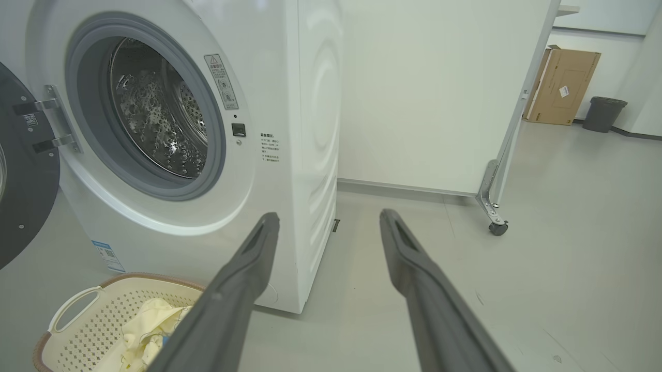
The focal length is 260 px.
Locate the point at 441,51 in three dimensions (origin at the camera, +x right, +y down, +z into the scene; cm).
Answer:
(37.6, -45.6, 86.1)

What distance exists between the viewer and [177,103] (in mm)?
660

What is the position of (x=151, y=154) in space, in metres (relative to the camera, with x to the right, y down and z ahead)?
(-0.413, -0.075, 0.592)

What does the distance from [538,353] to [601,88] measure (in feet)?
10.615

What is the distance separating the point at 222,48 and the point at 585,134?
3071 millimetres

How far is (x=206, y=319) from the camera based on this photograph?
6.7 cm

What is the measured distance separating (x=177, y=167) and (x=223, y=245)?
0.700 ft

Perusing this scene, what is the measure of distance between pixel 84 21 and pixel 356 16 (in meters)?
0.737

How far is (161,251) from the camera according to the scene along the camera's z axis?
2.010ft

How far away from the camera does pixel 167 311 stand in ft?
1.627

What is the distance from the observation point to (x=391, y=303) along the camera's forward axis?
2.255ft

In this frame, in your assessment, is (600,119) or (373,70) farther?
(600,119)

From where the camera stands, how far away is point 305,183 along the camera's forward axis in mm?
501

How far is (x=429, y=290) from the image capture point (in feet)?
0.250

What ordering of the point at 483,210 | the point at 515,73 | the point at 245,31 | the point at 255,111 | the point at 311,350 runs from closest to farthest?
the point at 245,31 → the point at 255,111 → the point at 311,350 → the point at 515,73 → the point at 483,210

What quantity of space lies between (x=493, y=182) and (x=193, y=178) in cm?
108.5

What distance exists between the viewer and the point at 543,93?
2.391 m

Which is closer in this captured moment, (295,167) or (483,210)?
(295,167)

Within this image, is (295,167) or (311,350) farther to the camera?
(311,350)

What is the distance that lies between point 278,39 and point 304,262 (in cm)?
44.3

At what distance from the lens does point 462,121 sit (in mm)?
955

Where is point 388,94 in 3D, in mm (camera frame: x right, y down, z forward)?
(216, -341, 955)

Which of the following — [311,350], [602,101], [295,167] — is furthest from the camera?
[602,101]
